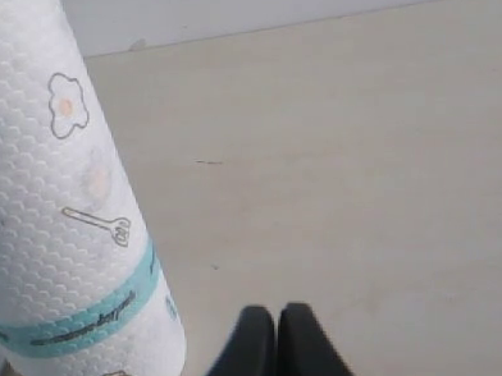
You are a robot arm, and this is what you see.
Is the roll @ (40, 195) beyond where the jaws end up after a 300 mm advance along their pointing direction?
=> No.
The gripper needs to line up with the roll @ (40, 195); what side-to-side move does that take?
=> Left 0.088 m.
